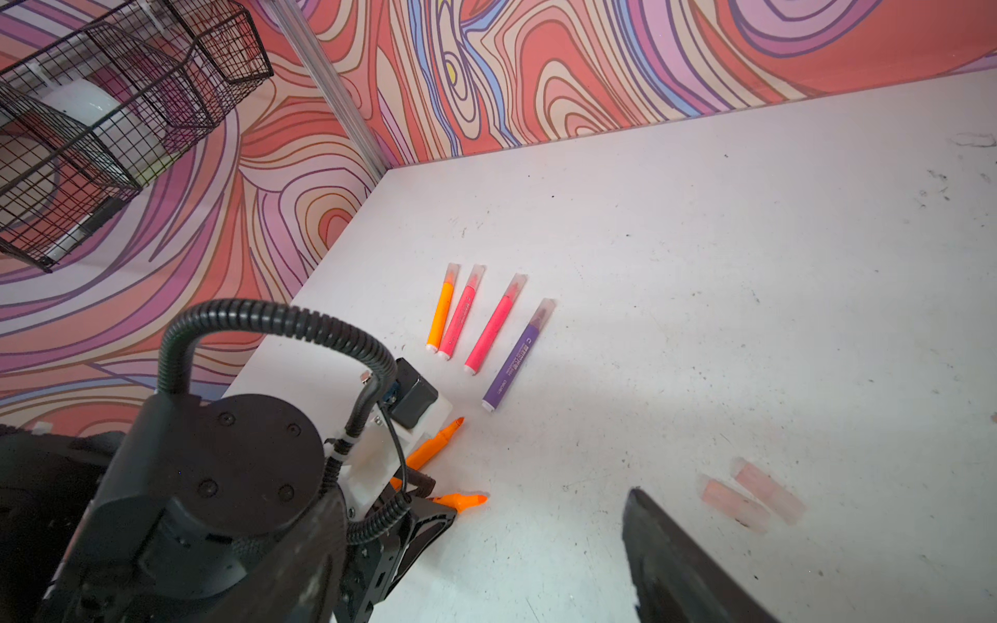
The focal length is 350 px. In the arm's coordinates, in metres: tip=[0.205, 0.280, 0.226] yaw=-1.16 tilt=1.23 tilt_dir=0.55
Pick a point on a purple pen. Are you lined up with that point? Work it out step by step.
Purple pen: pixel (503, 379)
Going straight down, the gripper lands at: (595, 596)
Error right in the picture ≈ -0.058 m
Error up in the picture ≈ 0.172 m
Picture right, in the arm's axes = (cos(yaw), sin(yaw)) = (cos(-1.16), sin(-1.16)) = (0.399, -0.917)
Picture up, in the arm's axes = (-sin(yaw), cos(yaw)) = (0.917, 0.399)
Move = error right · picture right + error up · picture up = -0.058 · (0.399, -0.917) + 0.172 · (0.917, 0.399) = (0.135, 0.122) m
Target = tip + move = (0.205, 0.280) + (0.135, 0.122) = (0.340, 0.402) m
Length of the move = √(0.135² + 0.122²) = 0.182 m
Lined up (within 0.02 m)? 0.182 ≥ 0.02, so no
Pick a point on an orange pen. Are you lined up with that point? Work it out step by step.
Orange pen: pixel (452, 267)
Going straight down, the gripper lands at: (595, 596)
Error right in the picture ≈ -0.129 m
Error up in the picture ≈ 0.356 m
Picture right, in the arm's axes = (cos(yaw), sin(yaw)) = (cos(-1.16), sin(-1.16)) = (0.399, -0.917)
Picture up, in the arm's axes = (-sin(yaw), cos(yaw)) = (0.917, 0.399)
Move = error right · picture right + error up · picture up = -0.129 · (0.399, -0.917) + 0.356 · (0.917, 0.399) = (0.275, 0.260) m
Target = tip + move = (0.205, 0.280) + (0.275, 0.260) = (0.480, 0.540) m
Length of the move = √(0.275² + 0.260²) = 0.378 m
Lined up (within 0.02 m)? 0.378 ≥ 0.02, so no
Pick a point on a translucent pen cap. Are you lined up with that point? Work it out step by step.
Translucent pen cap: pixel (548, 303)
Going straight down, the gripper lands at: (595, 596)
Error right in the picture ≈ -0.001 m
Error up in the picture ≈ 0.256 m
Picture right, in the arm's axes = (cos(yaw), sin(yaw)) = (cos(-1.16), sin(-1.16)) = (0.399, -0.917)
Picture up, in the arm's axes = (-sin(yaw), cos(yaw)) = (0.917, 0.399)
Move = error right · picture right + error up · picture up = -0.001 · (0.399, -0.917) + 0.256 · (0.917, 0.399) = (0.234, 0.103) m
Target = tip + move = (0.205, 0.280) + (0.234, 0.103) = (0.439, 0.383) m
Length of the move = √(0.234² + 0.103²) = 0.256 m
Lined up (within 0.02 m)? 0.256 ≥ 0.02, so no
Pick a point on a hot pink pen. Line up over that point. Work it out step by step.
Hot pink pen: pixel (500, 314)
Going straight down, the gripper lands at: (595, 596)
Error right in the picture ≈ -0.059 m
Error up in the picture ≈ 0.253 m
Picture right, in the arm's axes = (cos(yaw), sin(yaw)) = (cos(-1.16), sin(-1.16)) = (0.399, -0.917)
Picture up, in the arm's axes = (-sin(yaw), cos(yaw)) = (0.917, 0.399)
Move = error right · picture right + error up · picture up = -0.059 · (0.399, -0.917) + 0.253 · (0.917, 0.399) = (0.208, 0.155) m
Target = tip + move = (0.205, 0.280) + (0.208, 0.155) = (0.413, 0.435) m
Length of the move = √(0.208² + 0.155²) = 0.259 m
Lined up already (within 0.02 m)? 0.259 ≥ 0.02, so no
